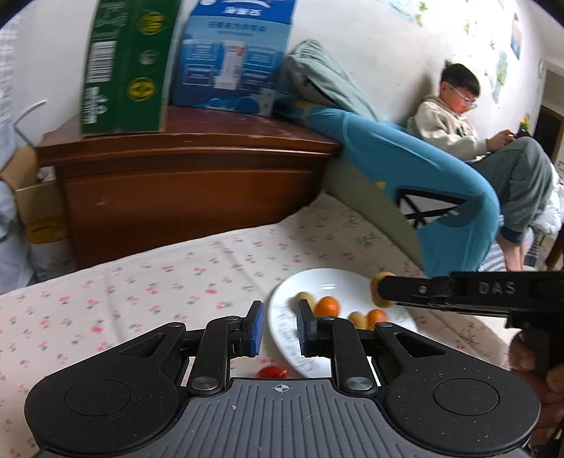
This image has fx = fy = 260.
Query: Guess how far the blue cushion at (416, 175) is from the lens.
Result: 32.9 centimetres
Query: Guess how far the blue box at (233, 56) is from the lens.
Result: 45.5 centimetres
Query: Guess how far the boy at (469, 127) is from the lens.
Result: 85.2 centimetres
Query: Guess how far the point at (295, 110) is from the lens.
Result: 54.6 centimetres
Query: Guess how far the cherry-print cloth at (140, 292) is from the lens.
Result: 28.5 centimetres
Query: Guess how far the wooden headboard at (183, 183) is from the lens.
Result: 36.0 centimetres
